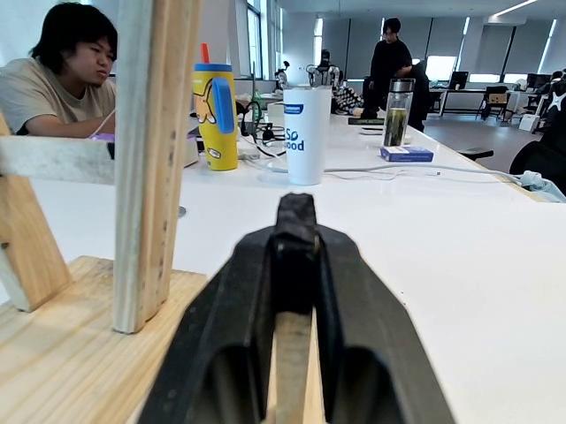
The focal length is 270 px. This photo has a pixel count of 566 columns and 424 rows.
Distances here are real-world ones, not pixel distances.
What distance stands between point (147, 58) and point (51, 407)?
0.172 metres

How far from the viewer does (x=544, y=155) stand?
1.098 metres

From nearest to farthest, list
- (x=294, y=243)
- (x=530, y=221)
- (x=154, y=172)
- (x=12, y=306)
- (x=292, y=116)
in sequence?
1. (x=294, y=243)
2. (x=154, y=172)
3. (x=12, y=306)
4. (x=530, y=221)
5. (x=292, y=116)

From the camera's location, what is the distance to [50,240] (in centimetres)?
19.4

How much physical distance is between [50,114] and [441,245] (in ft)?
3.732

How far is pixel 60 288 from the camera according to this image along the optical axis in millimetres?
204

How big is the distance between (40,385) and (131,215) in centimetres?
10.4

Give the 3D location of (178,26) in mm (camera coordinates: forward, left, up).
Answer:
(115, 47, 85)

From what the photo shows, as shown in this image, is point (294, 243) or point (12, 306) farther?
point (12, 306)

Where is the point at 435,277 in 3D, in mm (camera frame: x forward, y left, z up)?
(240, -133, -47)

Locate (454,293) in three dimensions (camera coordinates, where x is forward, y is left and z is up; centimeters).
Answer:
(22.2, -13.8, -5.6)

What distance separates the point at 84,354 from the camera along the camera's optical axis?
156 mm

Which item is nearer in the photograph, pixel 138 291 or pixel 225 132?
pixel 138 291

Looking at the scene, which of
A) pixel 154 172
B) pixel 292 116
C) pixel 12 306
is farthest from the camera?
pixel 292 116

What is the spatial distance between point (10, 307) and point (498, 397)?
32.2 centimetres

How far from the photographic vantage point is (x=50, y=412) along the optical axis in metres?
0.129

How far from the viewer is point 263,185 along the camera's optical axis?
0.450 meters

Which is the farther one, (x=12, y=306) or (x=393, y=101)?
(x=393, y=101)

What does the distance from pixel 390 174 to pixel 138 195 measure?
0.455 metres

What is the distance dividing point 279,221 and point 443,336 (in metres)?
0.168

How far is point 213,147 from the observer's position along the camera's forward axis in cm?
52.5

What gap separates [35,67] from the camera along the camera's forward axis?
0.860 meters

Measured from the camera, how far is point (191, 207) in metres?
0.370
